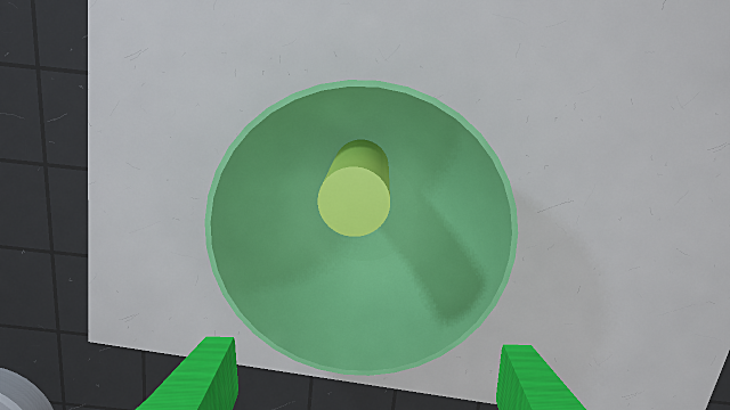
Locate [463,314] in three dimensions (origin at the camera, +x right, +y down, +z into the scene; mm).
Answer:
(54, 60, 280)

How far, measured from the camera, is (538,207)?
0.309 metres

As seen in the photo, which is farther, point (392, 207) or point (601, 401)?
point (601, 401)

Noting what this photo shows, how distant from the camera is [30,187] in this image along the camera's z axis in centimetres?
31.9

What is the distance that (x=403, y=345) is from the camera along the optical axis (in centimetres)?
29.0

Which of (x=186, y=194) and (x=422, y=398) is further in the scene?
(x=422, y=398)

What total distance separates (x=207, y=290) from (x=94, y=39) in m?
0.164

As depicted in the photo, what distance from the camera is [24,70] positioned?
0.981 ft

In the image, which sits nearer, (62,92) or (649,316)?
(62,92)

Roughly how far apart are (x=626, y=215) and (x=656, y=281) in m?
0.049

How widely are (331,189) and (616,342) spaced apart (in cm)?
22.9

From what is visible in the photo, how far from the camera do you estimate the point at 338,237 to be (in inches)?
12.36

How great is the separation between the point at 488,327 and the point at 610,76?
16.8 centimetres

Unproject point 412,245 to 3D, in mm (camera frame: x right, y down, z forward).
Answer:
(29, 25, 313)

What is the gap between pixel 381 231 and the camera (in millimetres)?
312

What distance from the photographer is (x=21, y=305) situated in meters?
0.342

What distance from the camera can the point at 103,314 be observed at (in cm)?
33.9
